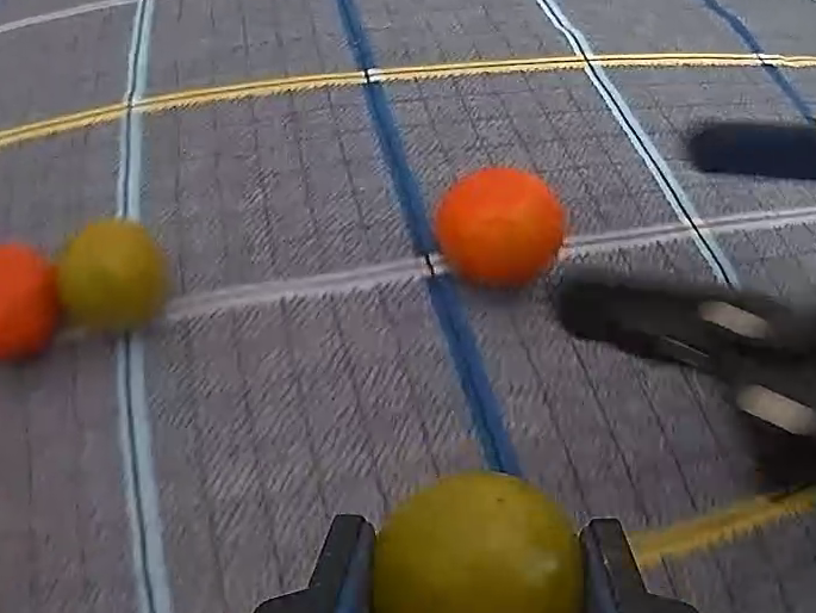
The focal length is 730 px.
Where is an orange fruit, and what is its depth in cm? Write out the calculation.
Location: (499, 220)
Opposite edges: (434, 227), (565, 227)
Size in pixels = 565 − 434 = 131 px
Real size ≈ 4.1 cm
Depth = focal length × real size ÷ size in pixels = 730 × 4.1 ÷ 131 = 22.8 cm
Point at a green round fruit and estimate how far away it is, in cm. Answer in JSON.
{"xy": [479, 563], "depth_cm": 10.6}
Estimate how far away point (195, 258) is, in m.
0.239
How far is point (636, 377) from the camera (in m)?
0.230
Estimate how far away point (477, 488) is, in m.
0.115
